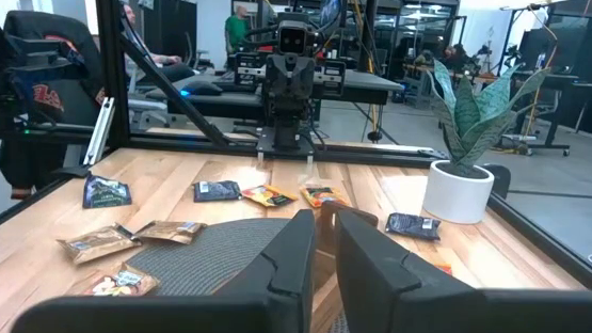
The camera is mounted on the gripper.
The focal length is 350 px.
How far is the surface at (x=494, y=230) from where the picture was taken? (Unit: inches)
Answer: About 20.7 inches from the camera.
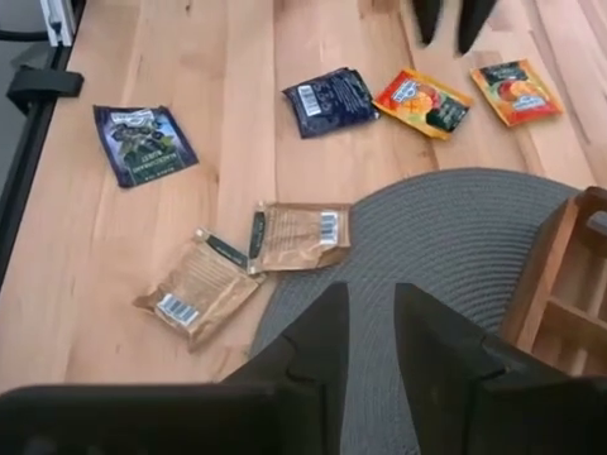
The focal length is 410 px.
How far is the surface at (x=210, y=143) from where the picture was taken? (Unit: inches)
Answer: About 14.2 inches from the camera.
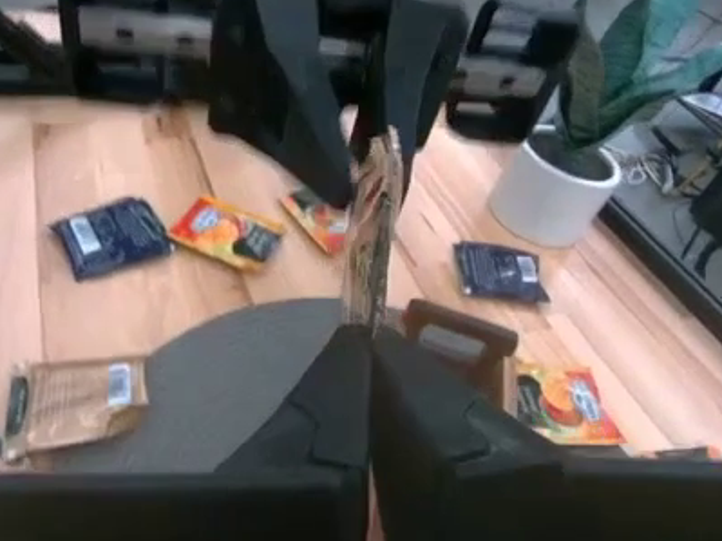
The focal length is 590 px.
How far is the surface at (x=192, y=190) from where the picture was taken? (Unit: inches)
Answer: About 18.9 inches from the camera.
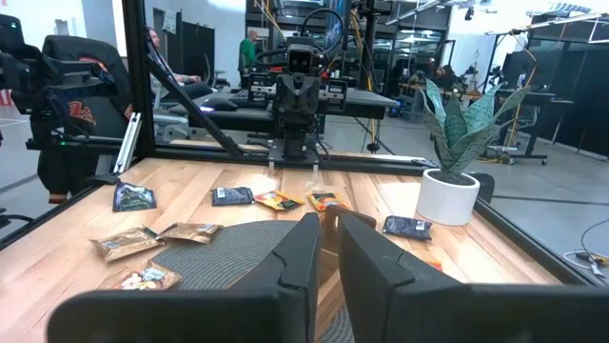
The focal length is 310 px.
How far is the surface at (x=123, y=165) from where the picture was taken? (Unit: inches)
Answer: About 25.8 inches from the camera.
